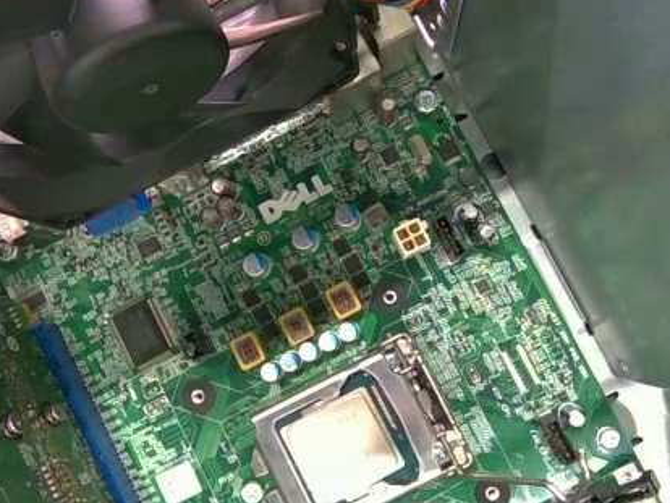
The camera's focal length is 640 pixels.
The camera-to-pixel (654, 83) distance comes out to 11.6 cm.
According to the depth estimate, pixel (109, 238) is 23.2 cm from the camera.
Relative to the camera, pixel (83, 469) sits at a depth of 20.2 cm.
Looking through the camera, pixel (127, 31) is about 11.8 cm away.
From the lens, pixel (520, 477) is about 21.2 cm away.
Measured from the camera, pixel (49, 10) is 11.3 cm away.
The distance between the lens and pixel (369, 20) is 20.2 cm.
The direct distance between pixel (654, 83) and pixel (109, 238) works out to 18.3 cm.
